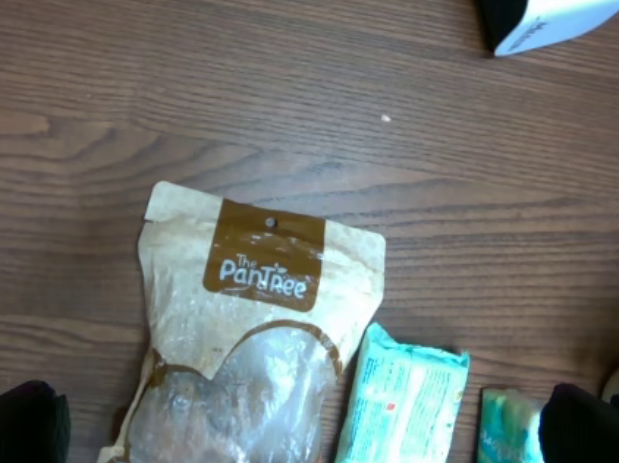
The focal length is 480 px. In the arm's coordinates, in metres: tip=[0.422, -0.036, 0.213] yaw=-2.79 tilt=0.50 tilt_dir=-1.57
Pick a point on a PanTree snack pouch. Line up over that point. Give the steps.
PanTree snack pouch: at (266, 277)
Spot straight below the gripper: (228, 303)
Offset right in the picture ≈ 0.023 m
Offset up in the picture ≈ 0.015 m
Picture right, in the arm's axes = (cos(yaw), sin(yaw)) = (cos(-2.79), sin(-2.79)) = (-0.939, -0.344)
Picture up, in the arm's axes = (-sin(yaw), cos(yaw)) = (0.344, -0.939)
Move = offset right × picture right + offset up × picture up = 0.023 × (-0.939, -0.344) + 0.015 × (0.344, -0.939) = (-0.016, -0.022) m
Target = tip + move = (0.422, -0.036) + (-0.016, -0.022) = (0.406, -0.058) m
Distance to move = √((-0.016)² + (-0.022)²) = 0.027 m
Lined up before the move (within 0.02 m)? 0.027 ≥ 0.02, so no
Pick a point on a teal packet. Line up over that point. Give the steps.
Teal packet: at (409, 383)
Spot straight below the gripper: (228, 303)
Offset right in the picture ≈ 0.116 m
Offset up in the picture ≈ -0.053 m
Picture right, in the arm's axes = (cos(yaw), sin(yaw)) = (cos(-2.79), sin(-2.79)) = (-0.939, -0.344)
Picture up, in the arm's axes = (-sin(yaw), cos(yaw)) = (0.344, -0.939)
Move = offset right × picture right + offset up × picture up = 0.116 × (-0.939, -0.344) + (-0.053) × (0.344, -0.939) = (-0.127, 0.010) m
Target = tip + move = (0.422, -0.036) + (-0.127, 0.010) = (0.295, -0.026) m
Distance to move = √((-0.127)² + 0.010²) = 0.127 m
Lined up before the move (within 0.02 m)? 0.127 ≥ 0.02, so no
